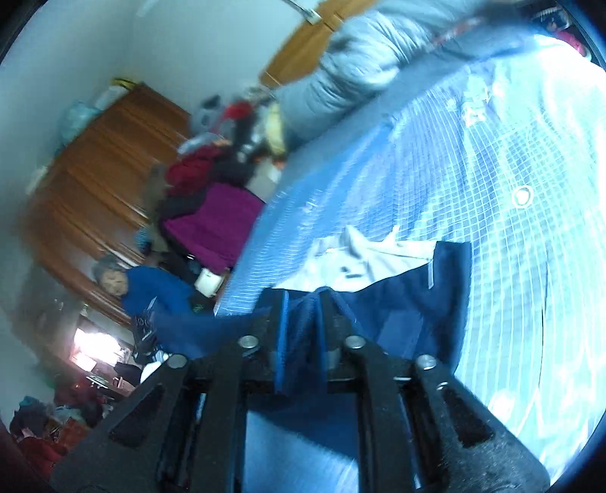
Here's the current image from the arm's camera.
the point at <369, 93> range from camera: 31.8in.
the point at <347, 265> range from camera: 16.6in.
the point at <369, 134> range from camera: 25.5in.
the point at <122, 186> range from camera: 52.6in.
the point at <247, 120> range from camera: 59.5in.
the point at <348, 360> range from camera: 2.9in.
